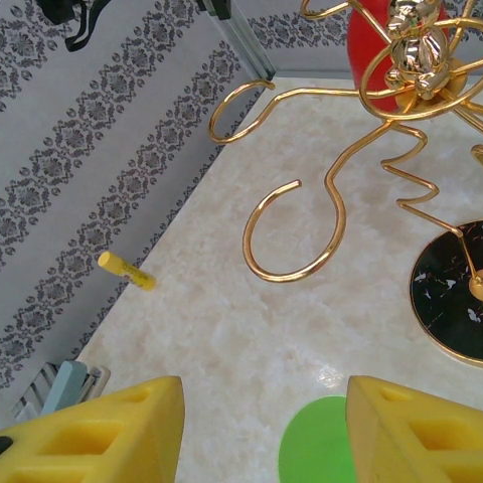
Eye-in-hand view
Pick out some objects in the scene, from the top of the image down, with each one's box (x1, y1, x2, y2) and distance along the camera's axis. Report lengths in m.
red vase: [347, 0, 447, 112]; 0.296 m
gold bear figurine: [385, 0, 451, 100]; 0.179 m
yellow marker: [98, 252, 156, 291]; 0.610 m
green round disc: [279, 396, 356, 483]; 0.264 m

